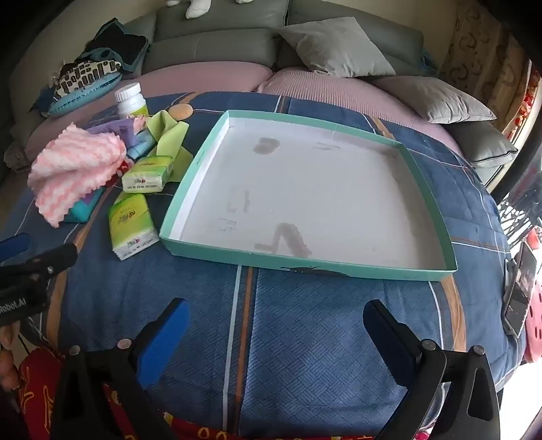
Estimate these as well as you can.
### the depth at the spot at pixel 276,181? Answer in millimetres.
Looking through the camera, the spot at pixel 276,181 is about 228 mm away.

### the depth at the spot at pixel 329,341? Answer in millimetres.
Looking through the camera, the spot at pixel 329,341 is about 141 mm away.

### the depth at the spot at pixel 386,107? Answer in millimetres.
Looking through the camera, the spot at pixel 386,107 is about 468 mm away.

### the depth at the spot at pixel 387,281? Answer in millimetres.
Looking through the camera, the spot at pixel 387,281 is about 174 mm away.

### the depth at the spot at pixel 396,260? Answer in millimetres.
Looking through the camera, the spot at pixel 396,260 is about 188 mm away.

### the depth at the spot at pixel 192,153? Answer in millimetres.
Looking through the camera, the spot at pixel 192,153 is about 250 mm away.

